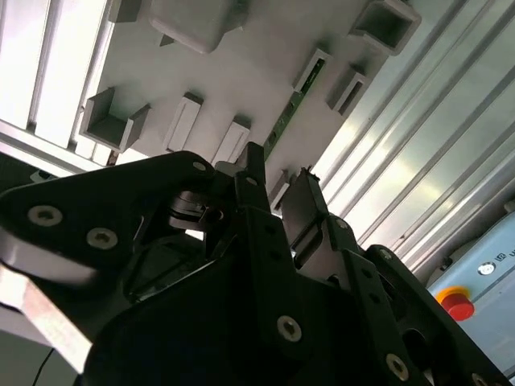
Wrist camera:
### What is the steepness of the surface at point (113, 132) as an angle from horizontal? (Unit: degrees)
Approx. 83°

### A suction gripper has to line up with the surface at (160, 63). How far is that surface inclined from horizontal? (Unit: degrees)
Approx. 0°

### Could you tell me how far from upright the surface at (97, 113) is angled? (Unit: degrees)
Approx. 3°

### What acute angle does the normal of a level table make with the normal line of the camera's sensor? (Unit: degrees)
Approx. 30°

